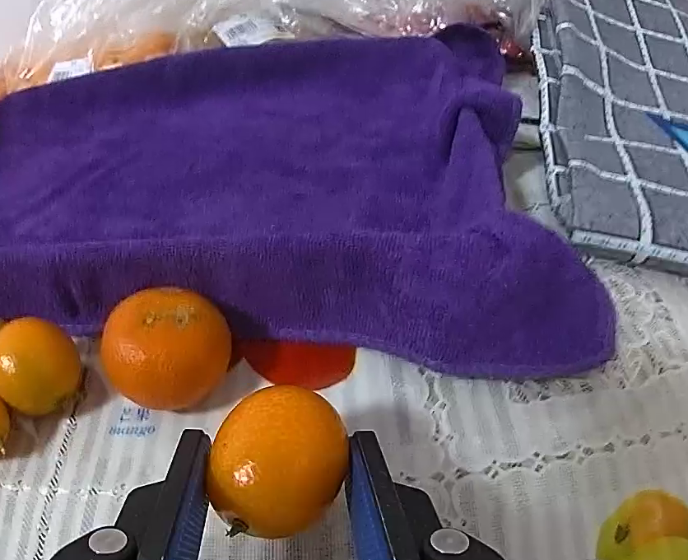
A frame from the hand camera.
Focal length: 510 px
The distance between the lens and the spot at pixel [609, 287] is 179 mm.
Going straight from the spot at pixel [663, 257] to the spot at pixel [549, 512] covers 114 mm.
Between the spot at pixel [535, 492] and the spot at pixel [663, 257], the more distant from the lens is the spot at pixel [663, 257].
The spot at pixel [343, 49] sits 298 mm from the camera.
